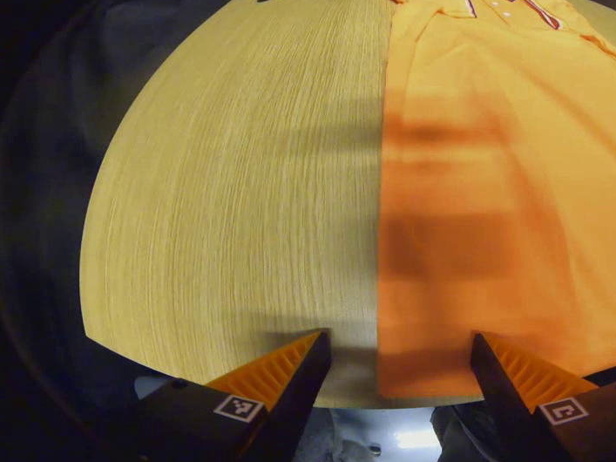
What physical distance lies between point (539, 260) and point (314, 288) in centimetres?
13.5

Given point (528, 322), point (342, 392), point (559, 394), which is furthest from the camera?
point (342, 392)

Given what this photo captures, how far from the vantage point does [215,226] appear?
7.71 inches

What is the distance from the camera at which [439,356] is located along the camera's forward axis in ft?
0.416

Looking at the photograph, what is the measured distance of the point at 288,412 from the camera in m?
0.085

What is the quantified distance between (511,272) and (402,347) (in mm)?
78

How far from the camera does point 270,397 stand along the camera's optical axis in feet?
0.295

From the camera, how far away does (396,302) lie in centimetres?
14.3

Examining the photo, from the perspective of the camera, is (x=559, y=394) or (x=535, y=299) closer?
(x=559, y=394)

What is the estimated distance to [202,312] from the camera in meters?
0.187

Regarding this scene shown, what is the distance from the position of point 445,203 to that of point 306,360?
123mm

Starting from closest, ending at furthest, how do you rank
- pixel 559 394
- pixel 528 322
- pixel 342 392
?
pixel 559 394 → pixel 528 322 → pixel 342 392

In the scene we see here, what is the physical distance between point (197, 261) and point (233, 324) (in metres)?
0.057

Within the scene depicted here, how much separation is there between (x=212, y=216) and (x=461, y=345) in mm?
188

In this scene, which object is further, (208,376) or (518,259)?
(208,376)

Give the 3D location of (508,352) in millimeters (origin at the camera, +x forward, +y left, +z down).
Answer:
(93, -87, 67)

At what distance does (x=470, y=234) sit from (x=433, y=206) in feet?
0.094

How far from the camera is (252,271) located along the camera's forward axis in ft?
0.585

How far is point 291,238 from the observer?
173 millimetres

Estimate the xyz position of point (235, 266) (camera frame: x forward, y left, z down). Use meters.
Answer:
(0.183, 0.050, 0.026)

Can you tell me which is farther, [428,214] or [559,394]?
[428,214]

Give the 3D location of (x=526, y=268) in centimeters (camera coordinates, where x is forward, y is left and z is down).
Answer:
(11.8, -11.9, 2.5)

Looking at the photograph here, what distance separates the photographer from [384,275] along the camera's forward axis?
0.489 ft
